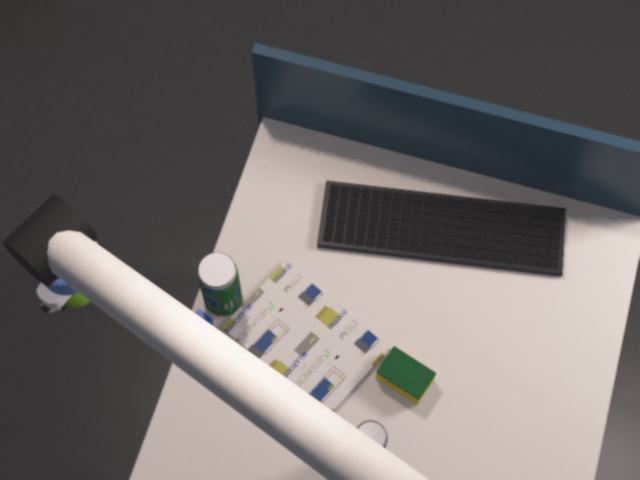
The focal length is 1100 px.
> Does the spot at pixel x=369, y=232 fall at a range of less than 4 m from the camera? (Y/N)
Y.
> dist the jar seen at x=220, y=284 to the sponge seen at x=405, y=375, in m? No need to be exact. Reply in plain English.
It comes to 0.3 m.
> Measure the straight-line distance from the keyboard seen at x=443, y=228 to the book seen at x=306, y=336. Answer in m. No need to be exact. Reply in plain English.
roughly 0.3 m
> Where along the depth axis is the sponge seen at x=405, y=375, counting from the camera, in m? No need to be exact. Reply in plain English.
Approximately 1.8 m.
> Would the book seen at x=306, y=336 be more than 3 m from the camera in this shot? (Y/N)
N.
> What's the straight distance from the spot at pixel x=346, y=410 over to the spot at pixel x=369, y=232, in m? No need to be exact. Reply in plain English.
It's about 0.3 m.
